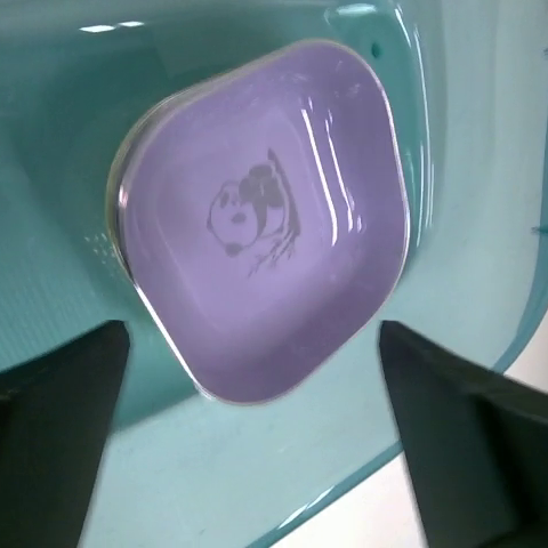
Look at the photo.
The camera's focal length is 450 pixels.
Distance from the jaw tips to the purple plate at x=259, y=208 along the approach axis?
~8.5 centimetres
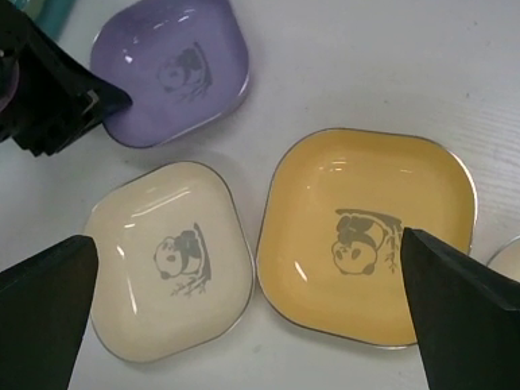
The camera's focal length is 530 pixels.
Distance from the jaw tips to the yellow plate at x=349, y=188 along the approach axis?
~17.0 centimetres
